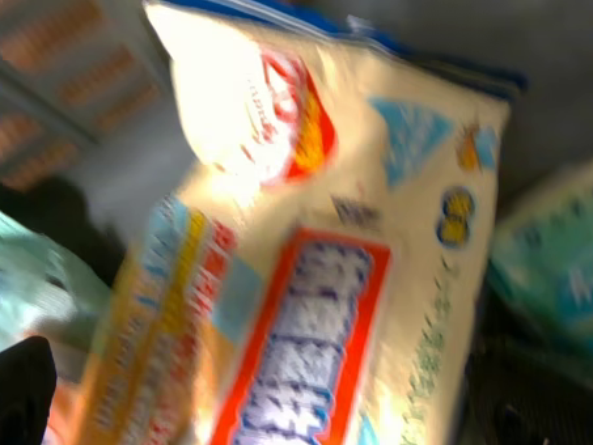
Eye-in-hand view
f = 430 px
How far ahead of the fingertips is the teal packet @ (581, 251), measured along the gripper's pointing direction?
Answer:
roughly 0.054 m
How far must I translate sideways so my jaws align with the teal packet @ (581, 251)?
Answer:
0.113 m right
